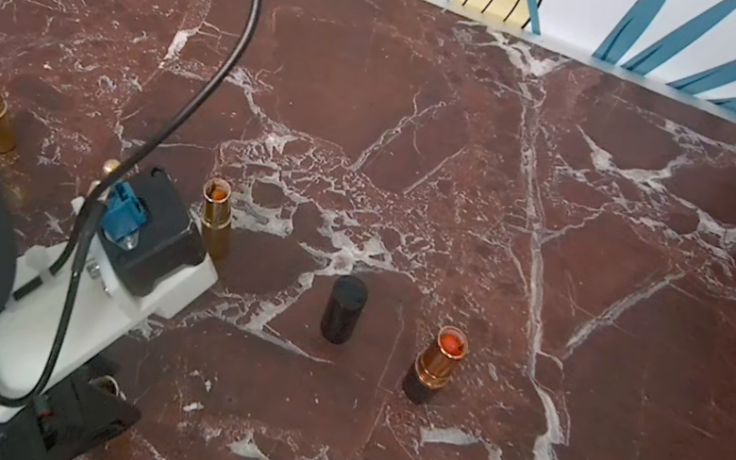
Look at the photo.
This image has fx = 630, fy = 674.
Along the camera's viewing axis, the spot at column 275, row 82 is 0.494 metres out.
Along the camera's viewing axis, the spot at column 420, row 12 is 0.571 metres out.
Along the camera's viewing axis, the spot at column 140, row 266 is 0.213 metres out.
